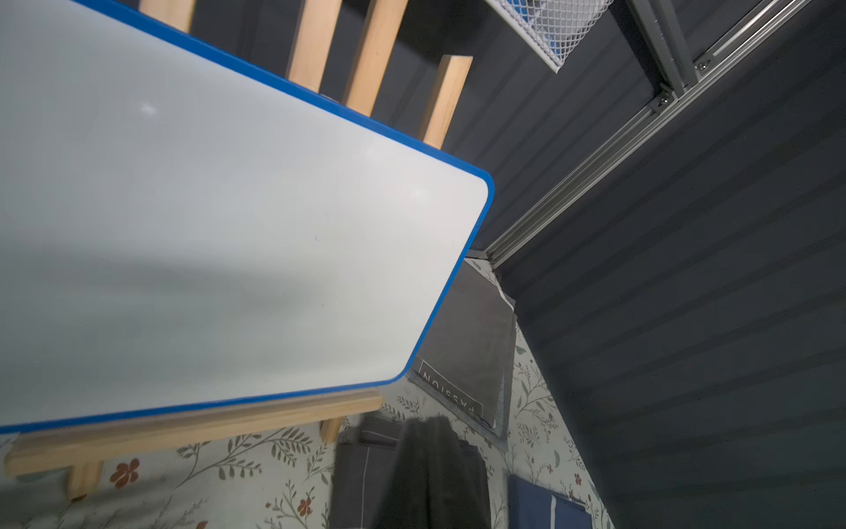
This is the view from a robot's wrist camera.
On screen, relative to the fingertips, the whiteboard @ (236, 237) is higher.
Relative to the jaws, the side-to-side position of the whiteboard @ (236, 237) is 4 inches left.
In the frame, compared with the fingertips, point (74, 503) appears lower.
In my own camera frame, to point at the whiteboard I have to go up.
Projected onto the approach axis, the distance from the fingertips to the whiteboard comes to 3 inches.
